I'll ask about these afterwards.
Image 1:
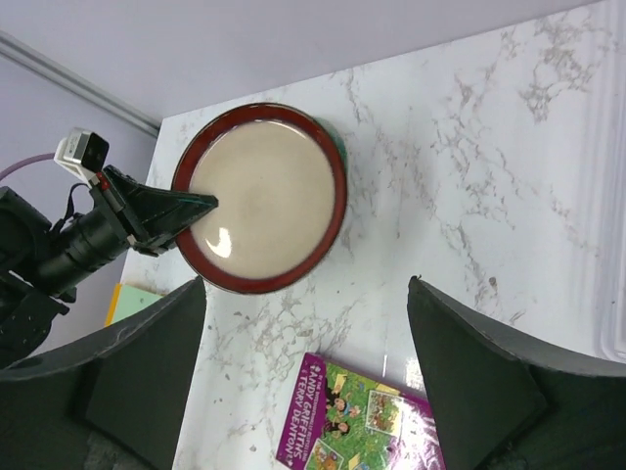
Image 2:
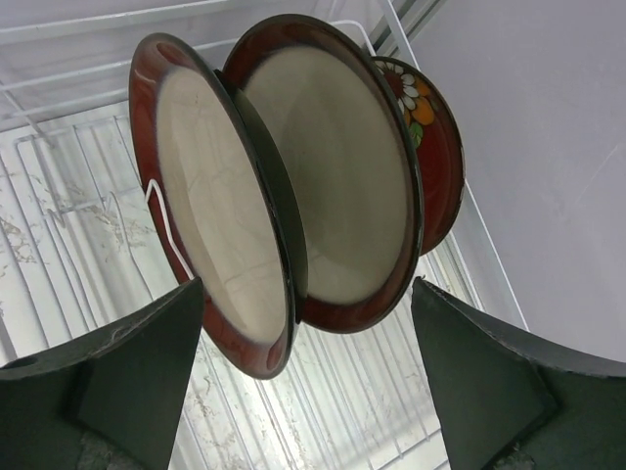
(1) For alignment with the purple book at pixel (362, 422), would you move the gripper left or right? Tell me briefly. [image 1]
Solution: Going by the photo, right.
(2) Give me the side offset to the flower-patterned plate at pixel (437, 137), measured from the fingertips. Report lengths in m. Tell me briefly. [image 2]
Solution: Looks like 0.093 meters to the right.
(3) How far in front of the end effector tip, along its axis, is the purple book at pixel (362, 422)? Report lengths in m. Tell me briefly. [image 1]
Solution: 0.032 meters along the approach axis.
